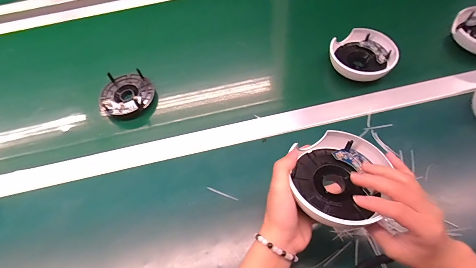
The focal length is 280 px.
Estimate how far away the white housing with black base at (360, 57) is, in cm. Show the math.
Opposite edges: (329, 54), (399, 54)
Real size ≈ 13.1 cm
Size in the image = 399 - 329 = 70 px
Distance = focal length * real size / size in the image = 280 * 13.1 / 70 = 52.4 cm
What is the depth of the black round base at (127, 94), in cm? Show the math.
Opposite edges: (99, 95), (155, 95)
Real size ≈ 10.5 cm
Size in the image = 155 - 99 = 56 px
Distance = focal length * real size / size in the image = 280 * 10.5 / 56 = 52.5 cm
